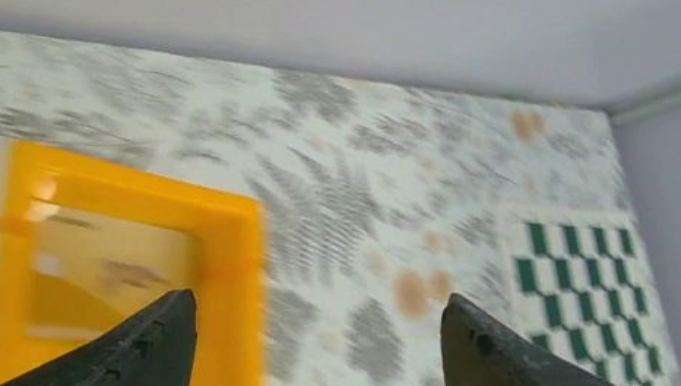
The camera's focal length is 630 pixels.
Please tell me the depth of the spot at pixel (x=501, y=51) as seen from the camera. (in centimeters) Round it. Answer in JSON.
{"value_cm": 57}
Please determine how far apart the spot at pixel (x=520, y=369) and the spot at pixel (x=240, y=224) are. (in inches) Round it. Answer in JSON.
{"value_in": 9}
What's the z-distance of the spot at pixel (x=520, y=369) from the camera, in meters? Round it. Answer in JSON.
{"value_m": 0.10}
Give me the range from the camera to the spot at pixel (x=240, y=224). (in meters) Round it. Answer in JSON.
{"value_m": 0.30}
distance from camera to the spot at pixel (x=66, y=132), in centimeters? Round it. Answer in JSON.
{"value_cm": 33}
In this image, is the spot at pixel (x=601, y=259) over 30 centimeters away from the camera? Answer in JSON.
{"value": true}
